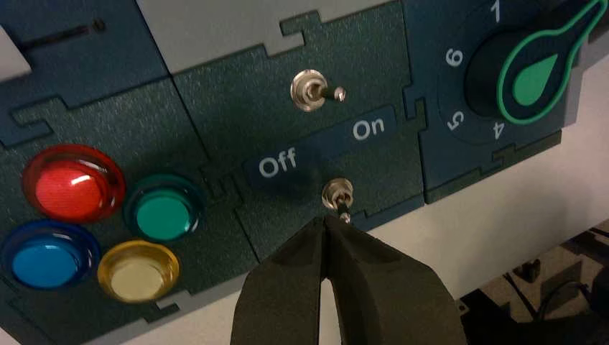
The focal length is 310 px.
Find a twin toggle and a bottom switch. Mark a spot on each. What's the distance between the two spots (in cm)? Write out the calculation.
Twin toggle: at (309, 90), depth ≈ 13.1 cm
Bottom switch: at (338, 194), depth ≈ 15.4 cm
Gap in the image plane ≈ 4.8 cm
Depth gap = 15.4 - 13.1 = 2.3 cm
Total distance = √(gap in the image plane² + depth gap²) = √(4.8² + 2.3²) = 5.3 cm
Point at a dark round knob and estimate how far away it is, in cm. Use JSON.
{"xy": [527, 83], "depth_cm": 14.2}
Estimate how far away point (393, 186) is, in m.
0.169
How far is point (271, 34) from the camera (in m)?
0.122
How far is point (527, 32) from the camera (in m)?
0.138
